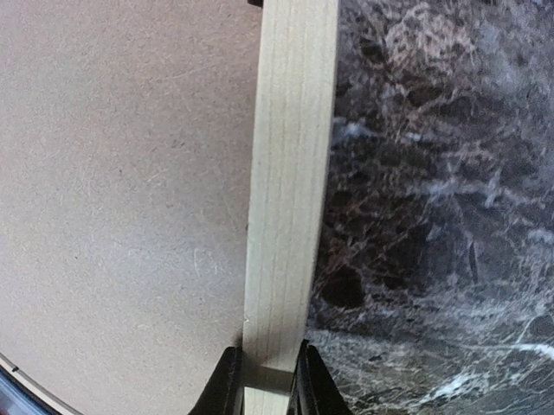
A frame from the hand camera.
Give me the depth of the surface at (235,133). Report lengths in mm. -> 84 millimeters.
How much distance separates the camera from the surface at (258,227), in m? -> 0.075 meters.
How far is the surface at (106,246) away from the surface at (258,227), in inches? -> 2.6 inches.
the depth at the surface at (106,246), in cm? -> 10.1 centimeters.
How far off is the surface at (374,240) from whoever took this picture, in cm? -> 9.5 centimeters.
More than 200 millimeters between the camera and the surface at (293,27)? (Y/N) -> N.
